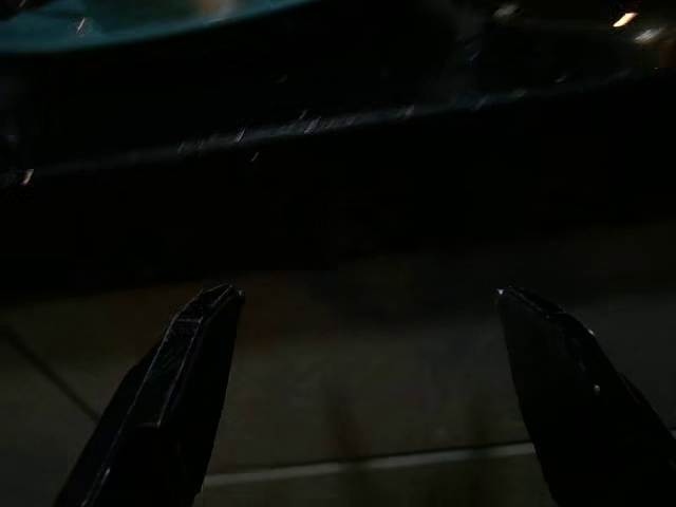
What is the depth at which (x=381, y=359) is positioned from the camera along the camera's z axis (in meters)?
0.20

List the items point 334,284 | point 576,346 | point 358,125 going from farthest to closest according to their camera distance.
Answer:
point 334,284 > point 358,125 > point 576,346

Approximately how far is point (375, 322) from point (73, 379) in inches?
5.87

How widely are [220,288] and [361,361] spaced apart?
11.3 centimetres

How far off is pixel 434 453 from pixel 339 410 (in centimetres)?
7.2

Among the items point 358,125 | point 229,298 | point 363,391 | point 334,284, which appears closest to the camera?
point 229,298

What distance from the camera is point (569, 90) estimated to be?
118 millimetres

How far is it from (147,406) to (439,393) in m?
0.18

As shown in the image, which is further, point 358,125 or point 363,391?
point 363,391

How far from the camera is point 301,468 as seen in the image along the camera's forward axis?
0.26 meters

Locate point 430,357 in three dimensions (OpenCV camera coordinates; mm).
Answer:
(41, 49, 196)

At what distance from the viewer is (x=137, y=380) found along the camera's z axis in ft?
0.23

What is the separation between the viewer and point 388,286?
0.17m

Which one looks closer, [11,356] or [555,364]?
[555,364]

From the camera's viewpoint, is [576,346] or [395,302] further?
[395,302]

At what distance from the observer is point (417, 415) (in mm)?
228

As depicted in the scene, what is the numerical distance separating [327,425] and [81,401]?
0.415ft

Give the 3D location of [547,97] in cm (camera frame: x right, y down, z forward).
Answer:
(5.7, -4.2, 11.8)

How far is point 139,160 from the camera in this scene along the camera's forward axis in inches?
5.11

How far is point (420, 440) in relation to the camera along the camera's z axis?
0.797ft

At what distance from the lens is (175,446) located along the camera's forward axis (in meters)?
0.07

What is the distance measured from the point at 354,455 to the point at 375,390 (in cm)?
6.6

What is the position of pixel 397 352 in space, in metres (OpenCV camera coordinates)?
(0.025, 0.046, 0.194)
